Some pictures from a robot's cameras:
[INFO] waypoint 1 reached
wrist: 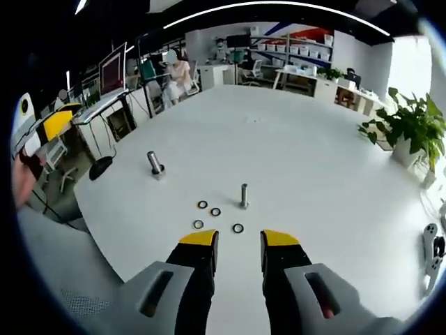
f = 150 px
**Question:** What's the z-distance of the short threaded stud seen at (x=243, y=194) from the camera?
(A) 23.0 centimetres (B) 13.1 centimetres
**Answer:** A

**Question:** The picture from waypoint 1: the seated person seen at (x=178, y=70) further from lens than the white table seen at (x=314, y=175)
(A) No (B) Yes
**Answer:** B

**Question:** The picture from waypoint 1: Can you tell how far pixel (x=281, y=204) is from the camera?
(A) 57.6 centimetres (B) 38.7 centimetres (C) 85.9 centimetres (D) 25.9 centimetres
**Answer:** D

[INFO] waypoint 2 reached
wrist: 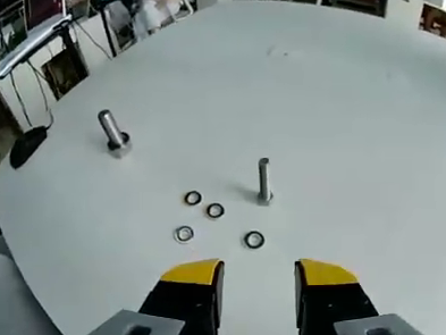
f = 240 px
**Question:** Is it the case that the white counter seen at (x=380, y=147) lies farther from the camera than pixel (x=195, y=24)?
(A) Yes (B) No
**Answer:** B

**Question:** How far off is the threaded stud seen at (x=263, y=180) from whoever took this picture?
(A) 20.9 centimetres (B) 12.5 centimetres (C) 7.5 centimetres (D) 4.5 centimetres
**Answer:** A

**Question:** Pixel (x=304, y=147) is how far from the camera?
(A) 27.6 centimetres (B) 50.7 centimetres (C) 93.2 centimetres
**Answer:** A

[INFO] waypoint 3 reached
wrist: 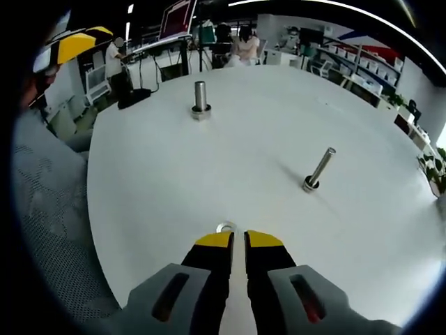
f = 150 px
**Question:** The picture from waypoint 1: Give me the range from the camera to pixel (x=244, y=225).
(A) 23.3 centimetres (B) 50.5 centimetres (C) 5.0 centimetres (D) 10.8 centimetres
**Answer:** A

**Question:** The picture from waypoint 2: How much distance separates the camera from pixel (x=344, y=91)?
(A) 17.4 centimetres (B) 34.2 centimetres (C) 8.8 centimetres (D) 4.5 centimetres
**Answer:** B

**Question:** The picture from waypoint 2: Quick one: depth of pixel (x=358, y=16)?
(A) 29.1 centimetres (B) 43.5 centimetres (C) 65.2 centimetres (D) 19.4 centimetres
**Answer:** C

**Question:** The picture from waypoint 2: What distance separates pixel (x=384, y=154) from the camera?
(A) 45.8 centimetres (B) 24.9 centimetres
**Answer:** B

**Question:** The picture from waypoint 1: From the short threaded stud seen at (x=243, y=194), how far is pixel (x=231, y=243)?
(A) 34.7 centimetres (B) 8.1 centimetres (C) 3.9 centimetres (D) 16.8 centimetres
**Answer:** B

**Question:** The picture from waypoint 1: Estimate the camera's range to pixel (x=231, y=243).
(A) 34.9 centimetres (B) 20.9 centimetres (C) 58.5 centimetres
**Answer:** B

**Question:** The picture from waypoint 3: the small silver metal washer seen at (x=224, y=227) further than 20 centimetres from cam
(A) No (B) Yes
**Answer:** A

